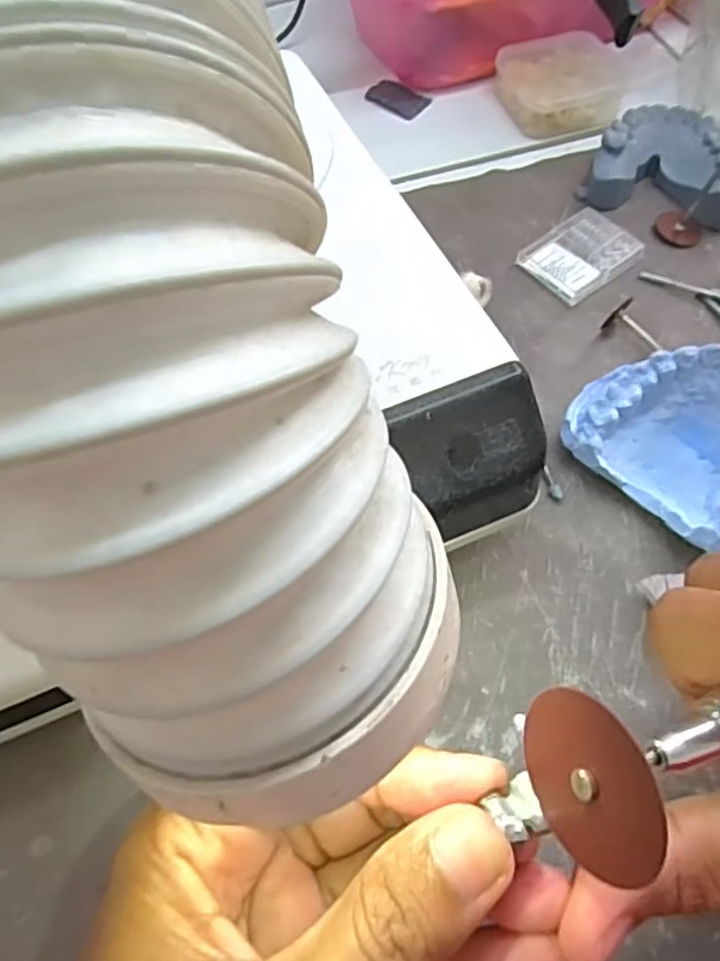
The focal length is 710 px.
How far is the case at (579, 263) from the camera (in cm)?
30.8
